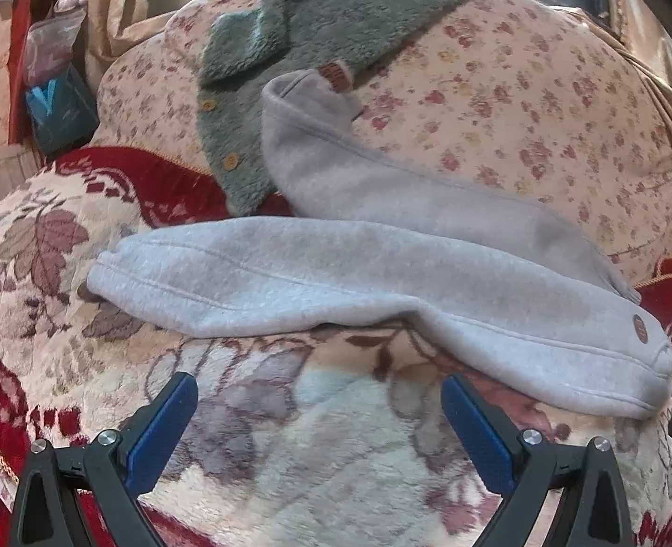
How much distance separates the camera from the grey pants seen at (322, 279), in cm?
27.5 cm
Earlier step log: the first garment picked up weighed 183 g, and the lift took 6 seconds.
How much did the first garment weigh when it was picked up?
The first garment weighed 183 g.
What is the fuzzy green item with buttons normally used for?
Wearing to keep warm
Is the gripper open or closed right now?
The gripper is open, with its two fingers spread well apart.
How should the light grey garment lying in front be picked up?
Pinch a fold of its soft fabric and lift slowly so the blanket underneath isn't pulled up with it.
